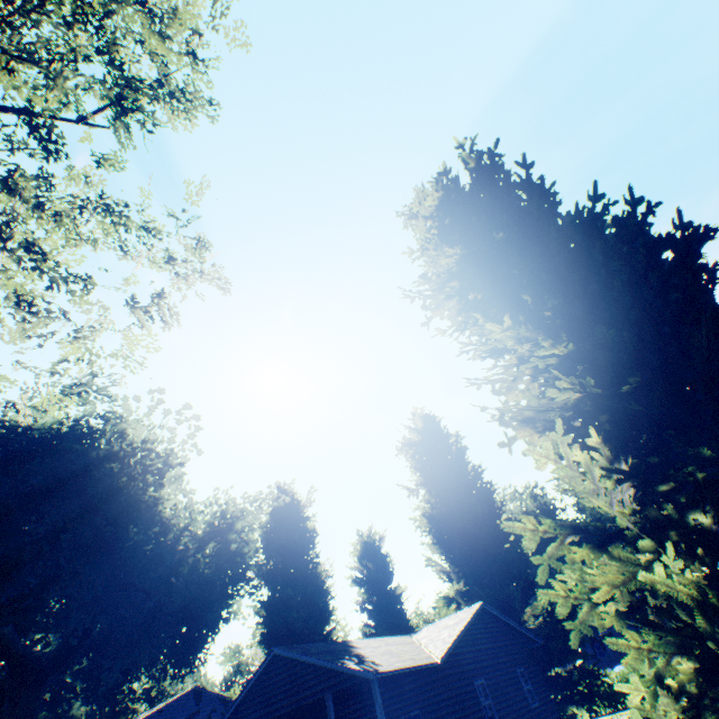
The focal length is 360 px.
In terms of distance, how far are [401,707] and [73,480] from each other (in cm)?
2355

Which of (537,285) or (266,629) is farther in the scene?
(266,629)

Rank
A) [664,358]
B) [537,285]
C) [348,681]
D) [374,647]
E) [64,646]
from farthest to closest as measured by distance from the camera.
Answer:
[64,646]
[374,647]
[348,681]
[537,285]
[664,358]

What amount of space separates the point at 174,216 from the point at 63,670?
1418 inches

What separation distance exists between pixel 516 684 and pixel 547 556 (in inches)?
833

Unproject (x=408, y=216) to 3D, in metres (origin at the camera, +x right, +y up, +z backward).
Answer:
(1.79, 5.24, -13.16)

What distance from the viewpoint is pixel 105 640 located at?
26.7 meters

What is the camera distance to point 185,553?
28.4m

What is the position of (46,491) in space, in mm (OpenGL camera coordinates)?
(-20316, -8572, -23344)

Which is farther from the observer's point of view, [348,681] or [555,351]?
[348,681]

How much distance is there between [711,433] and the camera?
444 cm

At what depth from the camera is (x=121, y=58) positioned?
7059mm

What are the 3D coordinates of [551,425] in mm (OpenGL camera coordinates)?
(3276, -1124, -6148)

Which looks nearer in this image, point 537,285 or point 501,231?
point 537,285

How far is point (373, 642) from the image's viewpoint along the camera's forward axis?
1941 cm

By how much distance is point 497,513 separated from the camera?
3044cm

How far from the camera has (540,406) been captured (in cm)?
626

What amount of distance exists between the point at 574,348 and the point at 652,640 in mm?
4029

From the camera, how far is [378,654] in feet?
53.1

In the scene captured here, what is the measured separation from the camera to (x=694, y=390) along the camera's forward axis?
5.05 metres

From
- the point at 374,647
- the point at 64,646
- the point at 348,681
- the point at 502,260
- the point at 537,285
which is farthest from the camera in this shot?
the point at 64,646

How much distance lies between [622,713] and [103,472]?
3745 centimetres

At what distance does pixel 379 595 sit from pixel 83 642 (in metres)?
22.7
